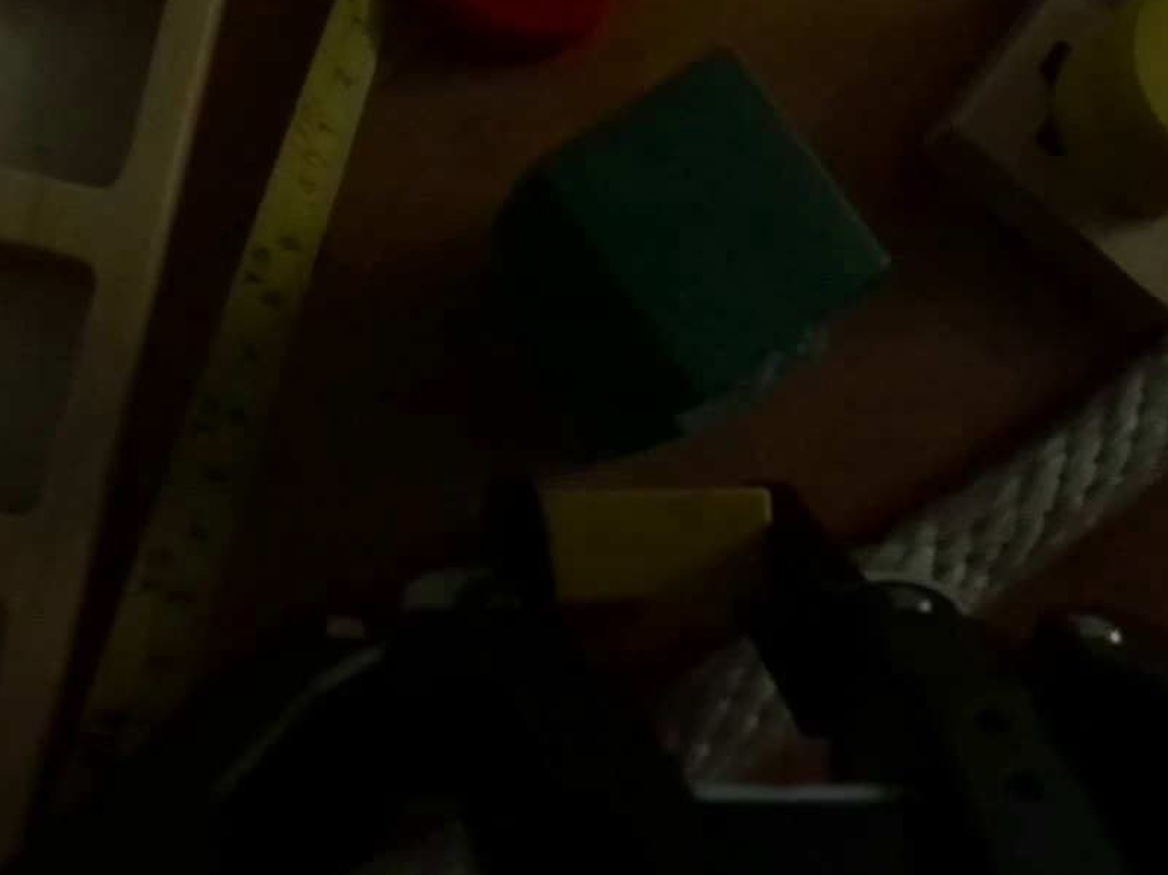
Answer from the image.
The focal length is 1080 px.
Hit the measuring tape at [146, 665] sideways toward the nearest side edge of the frame. Which way is that, left or right?
Answer:
Left.
Would moving the green block at [683, 238] leftward in the camera view bring it horizontally closer to the measuring tape at [146, 665]?
Answer:
Yes.
If the screen darkens row by row starting at the bottom, which of the measuring tape at [146, 665] or the green block at [683, 238] goes dark first?
Answer:
The measuring tape.
